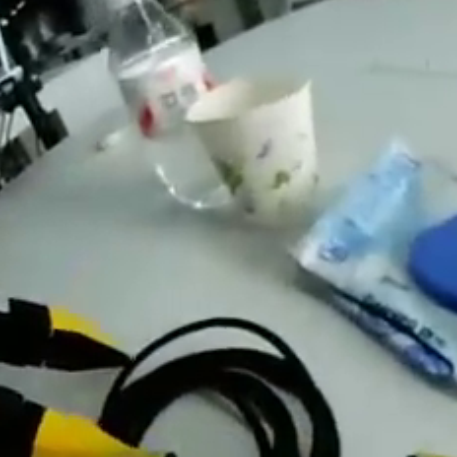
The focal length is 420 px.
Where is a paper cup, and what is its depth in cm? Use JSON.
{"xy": [255, 123], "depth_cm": 20.2}
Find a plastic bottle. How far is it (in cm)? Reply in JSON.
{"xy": [154, 54], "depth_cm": 22.2}
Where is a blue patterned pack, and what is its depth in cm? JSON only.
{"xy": [365, 257], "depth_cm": 20.3}
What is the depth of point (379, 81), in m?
0.40
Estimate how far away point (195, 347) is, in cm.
20.6
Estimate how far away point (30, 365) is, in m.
0.18
